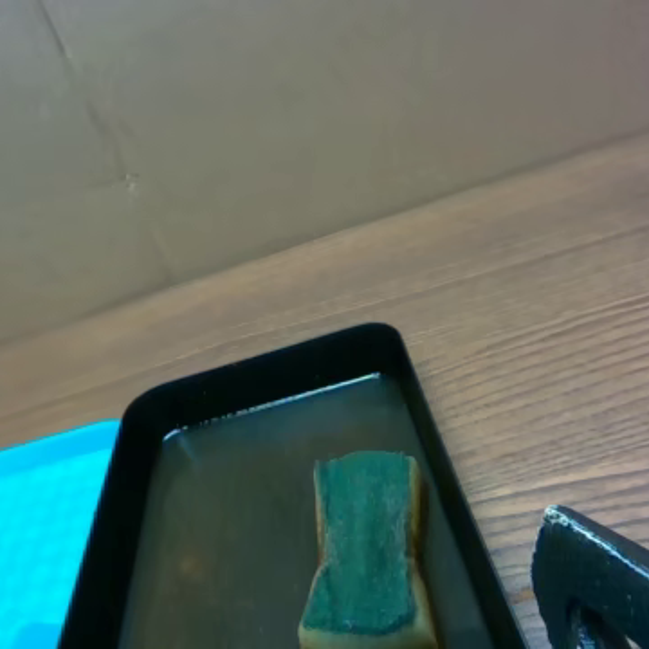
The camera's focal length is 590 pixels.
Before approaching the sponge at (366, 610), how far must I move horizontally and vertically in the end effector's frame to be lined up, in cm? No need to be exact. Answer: In the gripper's frame, pointing the fingers straight at the sponge at (366, 610) calls for a shift of 4 cm right and 12 cm down.
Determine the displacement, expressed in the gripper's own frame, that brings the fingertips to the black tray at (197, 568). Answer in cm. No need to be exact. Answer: You'd move 3 cm left, 18 cm down and 16 cm forward.
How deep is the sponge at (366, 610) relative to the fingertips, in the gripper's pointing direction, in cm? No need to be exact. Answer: Roughly 9 cm ahead of the tips.
